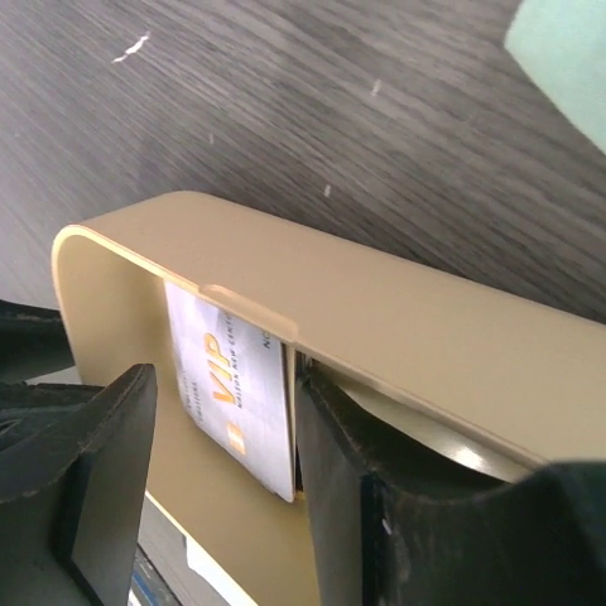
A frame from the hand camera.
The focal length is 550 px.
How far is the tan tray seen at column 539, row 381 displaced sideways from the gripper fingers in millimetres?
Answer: 48 to the right
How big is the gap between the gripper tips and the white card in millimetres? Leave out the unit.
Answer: 13
